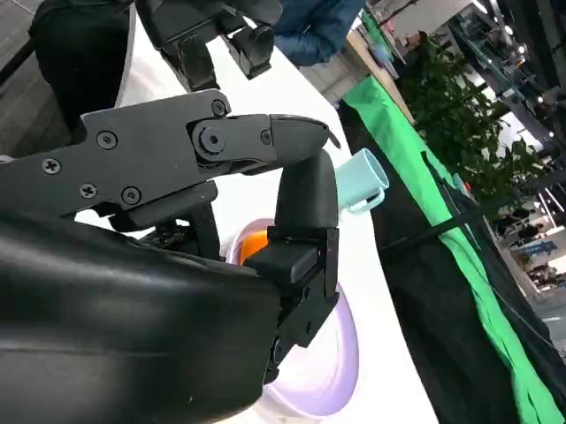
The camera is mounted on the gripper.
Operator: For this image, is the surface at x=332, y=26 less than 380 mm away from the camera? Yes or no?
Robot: No
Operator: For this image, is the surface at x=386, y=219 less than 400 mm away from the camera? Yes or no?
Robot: No
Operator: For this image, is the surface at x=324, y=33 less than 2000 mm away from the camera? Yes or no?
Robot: Yes
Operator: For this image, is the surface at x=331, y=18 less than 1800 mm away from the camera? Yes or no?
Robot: Yes
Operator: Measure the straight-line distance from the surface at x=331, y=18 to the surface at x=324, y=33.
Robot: It's about 3.8 cm.
